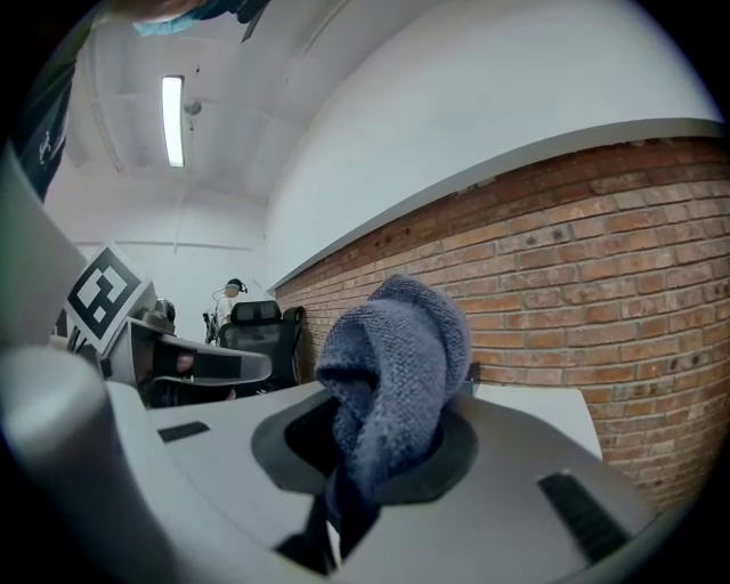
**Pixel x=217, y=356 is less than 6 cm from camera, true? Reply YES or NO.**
NO

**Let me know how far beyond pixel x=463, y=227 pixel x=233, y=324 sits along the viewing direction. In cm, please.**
It's 44.9 cm deeper.

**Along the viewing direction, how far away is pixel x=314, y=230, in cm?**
Depth: 115.5 cm.

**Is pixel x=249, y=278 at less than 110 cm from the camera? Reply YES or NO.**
NO

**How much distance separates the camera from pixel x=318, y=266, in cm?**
140.0 cm or so.

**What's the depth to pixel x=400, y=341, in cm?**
6.2 cm.

